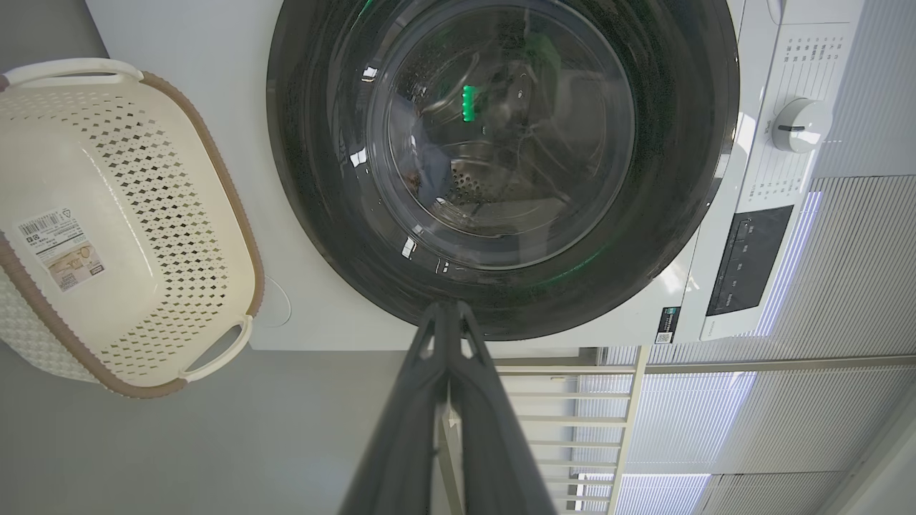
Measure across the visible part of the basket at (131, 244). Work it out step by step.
Actual size ≈ 28.4 cm
Opposite edges: (131, 66), (131, 395)
Apparent size = 395 − 66 = 329 px
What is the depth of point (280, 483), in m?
0.661
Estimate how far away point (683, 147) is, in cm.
32.6
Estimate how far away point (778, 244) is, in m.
0.405
